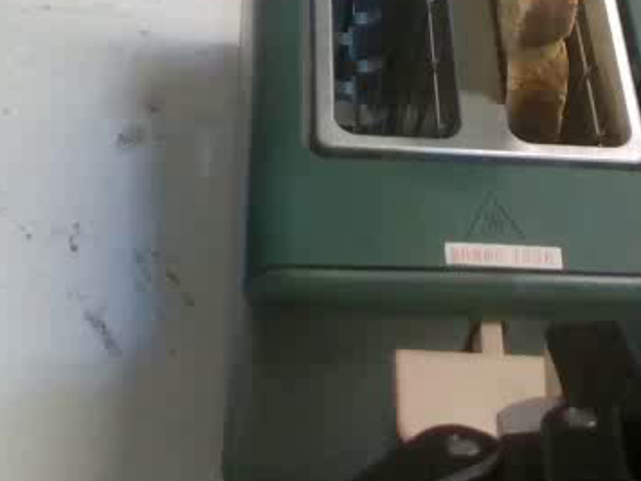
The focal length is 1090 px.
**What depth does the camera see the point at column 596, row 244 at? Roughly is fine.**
11 inches

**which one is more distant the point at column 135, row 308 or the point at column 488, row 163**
The point at column 135, row 308

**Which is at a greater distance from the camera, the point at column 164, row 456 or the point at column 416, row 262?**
The point at column 164, row 456

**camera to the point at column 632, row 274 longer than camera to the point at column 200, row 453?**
No

